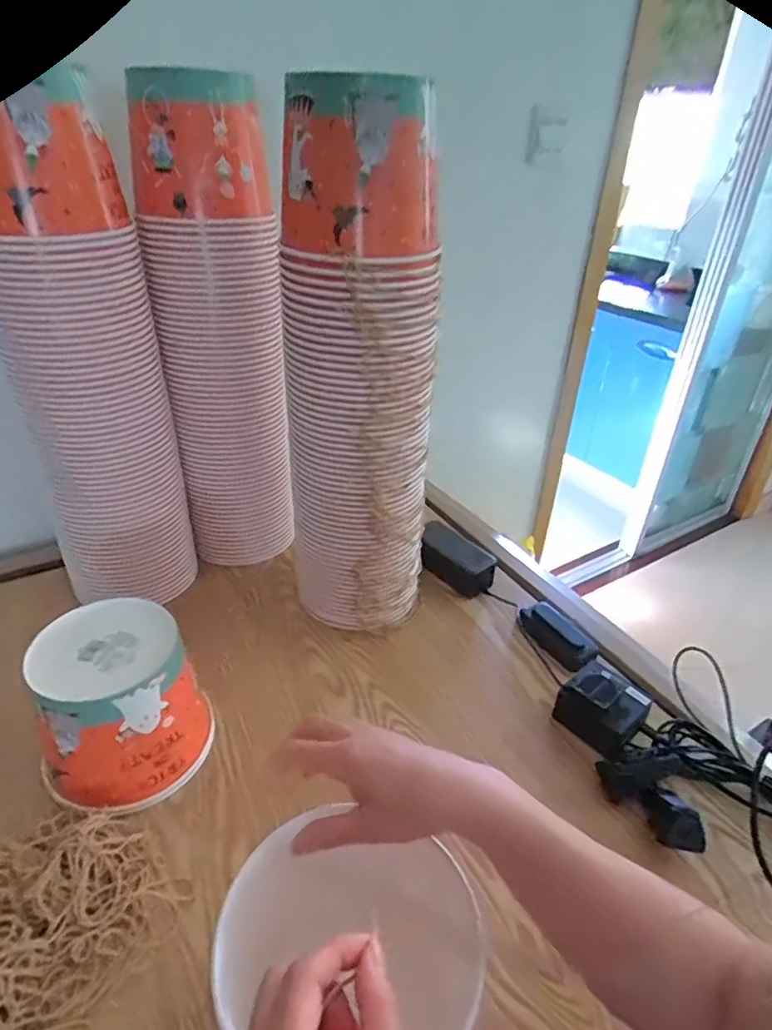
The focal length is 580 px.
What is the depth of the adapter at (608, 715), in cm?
63.9
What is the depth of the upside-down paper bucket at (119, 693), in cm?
56.4
